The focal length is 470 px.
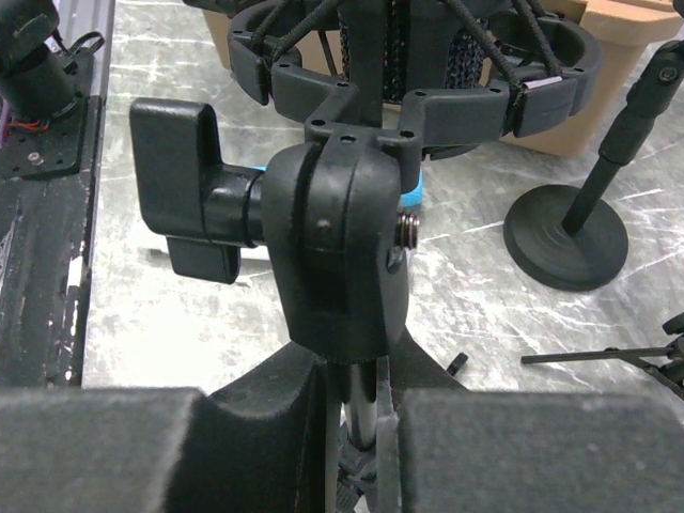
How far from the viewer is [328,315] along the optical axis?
81mm

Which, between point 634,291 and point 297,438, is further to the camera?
point 634,291

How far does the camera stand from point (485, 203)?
439mm

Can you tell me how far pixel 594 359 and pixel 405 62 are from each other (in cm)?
30.6

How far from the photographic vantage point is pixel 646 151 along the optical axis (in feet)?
1.53

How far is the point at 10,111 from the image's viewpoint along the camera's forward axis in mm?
500

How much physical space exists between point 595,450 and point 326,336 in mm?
60

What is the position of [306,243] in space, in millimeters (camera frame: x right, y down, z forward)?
(-5, -2, 70)

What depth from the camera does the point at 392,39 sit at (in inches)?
4.21

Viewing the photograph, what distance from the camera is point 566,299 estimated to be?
15.02 inches

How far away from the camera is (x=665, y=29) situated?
1.003 feet

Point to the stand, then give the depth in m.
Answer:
[340,246], 0.069 m

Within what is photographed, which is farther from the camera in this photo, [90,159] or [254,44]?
[90,159]

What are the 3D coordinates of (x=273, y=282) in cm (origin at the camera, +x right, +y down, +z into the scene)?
(-5.8, 2.2, 40.5)

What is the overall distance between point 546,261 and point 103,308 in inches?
14.86

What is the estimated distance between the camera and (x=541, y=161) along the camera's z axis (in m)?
0.46

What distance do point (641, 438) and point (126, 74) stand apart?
25.35 inches

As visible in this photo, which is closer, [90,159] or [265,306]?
[265,306]
